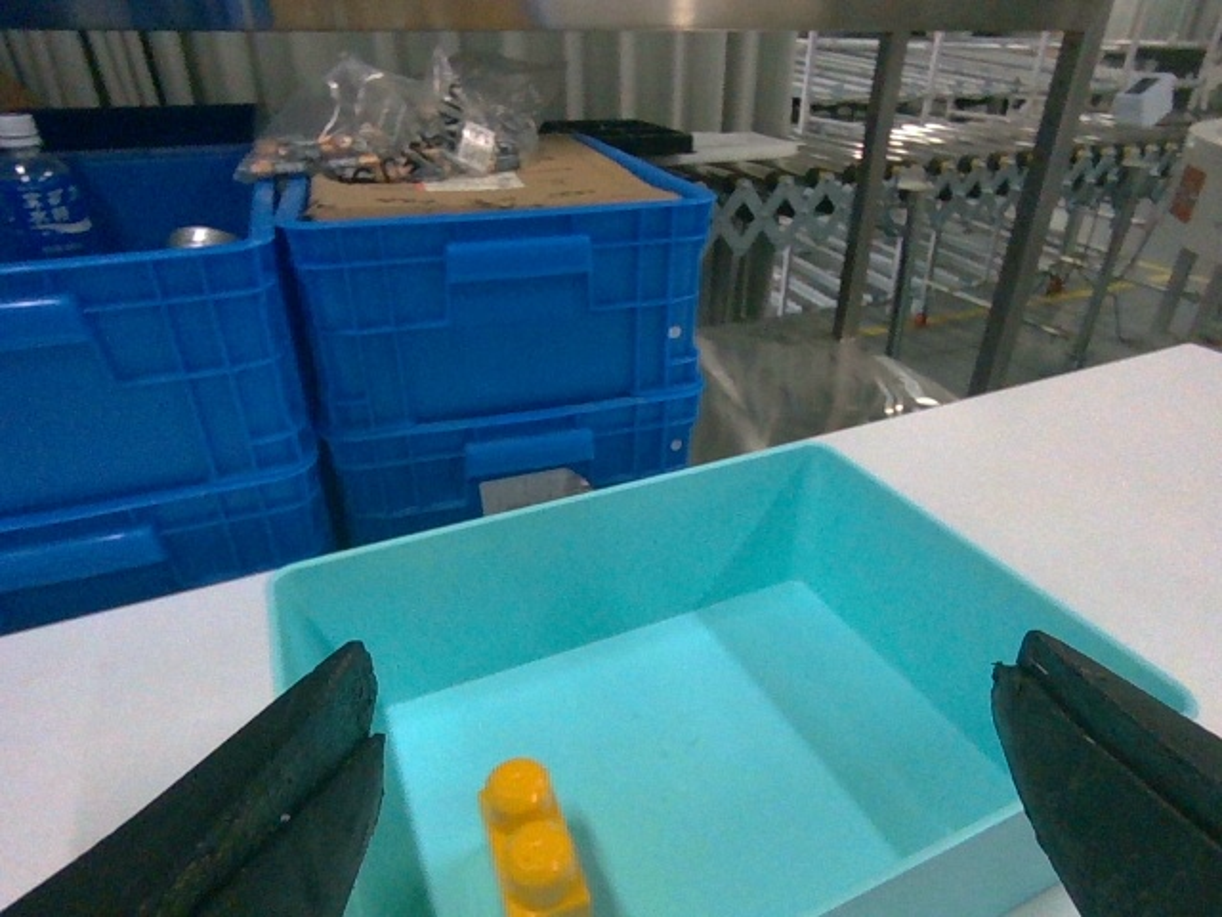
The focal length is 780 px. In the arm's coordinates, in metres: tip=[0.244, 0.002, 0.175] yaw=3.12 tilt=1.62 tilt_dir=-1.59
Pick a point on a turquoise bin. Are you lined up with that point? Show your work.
Turquoise bin: pixel (573, 554)
Spot straight below the gripper: below the image
Gap right in the image ≈ -0.038 m
Gap up in the image ≈ 0.275 m
Image right, in the arm's axes = (cos(yaw), sin(yaw)) = (cos(3.12), sin(3.12)) = (-1.000, 0.022)
Image up, in the arm's axes = (-sin(yaw), cos(yaw)) = (-0.022, -1.000)
Move = gap right · image right + gap up · image up = -0.038 · (-1.000, 0.022) + 0.275 · (-0.022, -1.000) = (0.032, -0.276) m
Target = tip + move = (0.244, 0.002) + (0.032, -0.276) = (0.276, -0.274) m
Distance to move = √(0.032² + (-0.276)²) = 0.278 m
Lined up (within 0.02 m)? 0.278 ≥ 0.02, so no
